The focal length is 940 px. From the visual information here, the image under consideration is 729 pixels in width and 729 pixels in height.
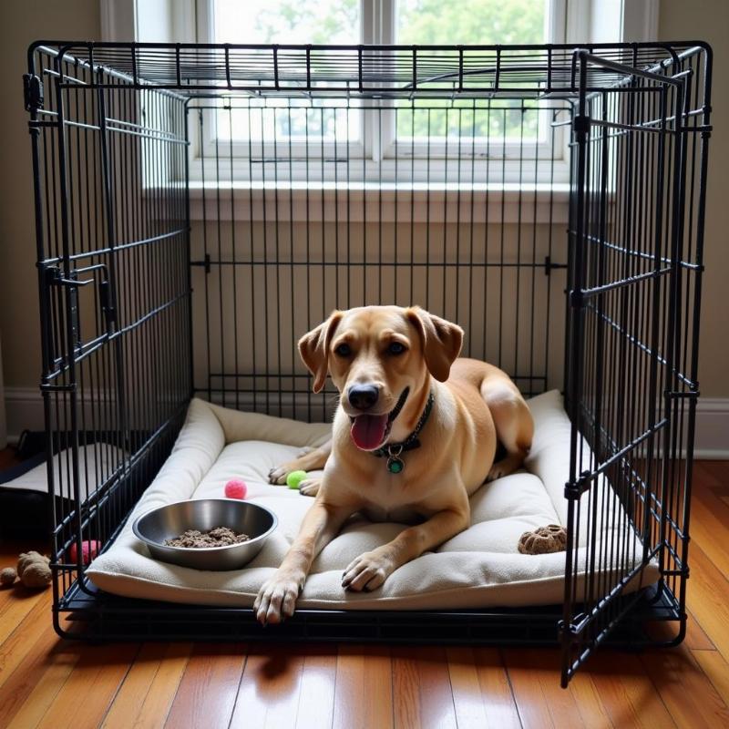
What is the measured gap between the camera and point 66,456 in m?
2.47

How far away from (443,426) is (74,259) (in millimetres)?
1092

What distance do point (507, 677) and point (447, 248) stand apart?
2.11 metres

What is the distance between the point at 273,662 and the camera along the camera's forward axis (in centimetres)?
220

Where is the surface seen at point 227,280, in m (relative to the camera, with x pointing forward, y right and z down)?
(3.91, -0.57, -0.35)

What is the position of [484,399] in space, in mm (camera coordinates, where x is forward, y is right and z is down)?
(3260, 417, 122)

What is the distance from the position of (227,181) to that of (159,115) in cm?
56

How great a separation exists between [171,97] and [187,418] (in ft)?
3.97

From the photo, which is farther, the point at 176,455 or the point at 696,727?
the point at 176,455

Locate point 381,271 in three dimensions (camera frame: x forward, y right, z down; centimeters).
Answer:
(388, 7, -39)

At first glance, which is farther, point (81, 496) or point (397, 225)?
point (397, 225)

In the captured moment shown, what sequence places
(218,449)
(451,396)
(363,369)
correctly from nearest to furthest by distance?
(363,369) → (451,396) → (218,449)

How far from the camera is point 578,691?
2076 millimetres

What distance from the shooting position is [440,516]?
2629 millimetres

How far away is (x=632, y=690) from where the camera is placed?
6.82 feet

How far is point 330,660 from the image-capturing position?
221cm

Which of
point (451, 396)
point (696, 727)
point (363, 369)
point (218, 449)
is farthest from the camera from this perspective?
point (218, 449)

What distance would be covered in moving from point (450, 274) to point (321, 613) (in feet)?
6.43

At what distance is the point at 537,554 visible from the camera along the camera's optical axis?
2.45 meters

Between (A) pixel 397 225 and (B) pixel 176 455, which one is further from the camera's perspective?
(A) pixel 397 225

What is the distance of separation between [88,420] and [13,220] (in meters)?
0.88

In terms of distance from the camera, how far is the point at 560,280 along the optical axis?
3859 mm

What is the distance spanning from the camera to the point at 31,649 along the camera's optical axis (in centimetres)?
227
